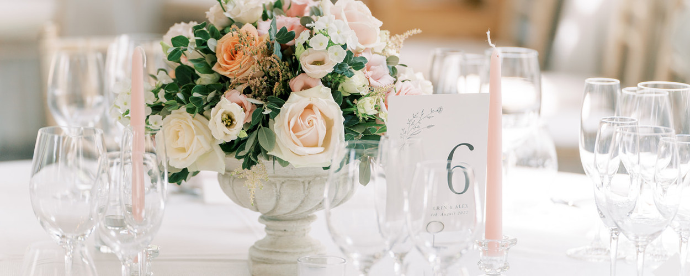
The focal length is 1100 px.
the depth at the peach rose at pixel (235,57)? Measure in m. 1.24 m
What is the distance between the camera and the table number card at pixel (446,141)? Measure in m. 1.22 m
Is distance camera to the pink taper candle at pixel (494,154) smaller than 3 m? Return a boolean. True
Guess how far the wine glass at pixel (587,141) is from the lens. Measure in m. 1.40 m
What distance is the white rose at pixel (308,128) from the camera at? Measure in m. 1.20 m
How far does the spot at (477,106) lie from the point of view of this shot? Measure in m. 1.22 m
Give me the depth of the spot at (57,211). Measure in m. 1.18 m
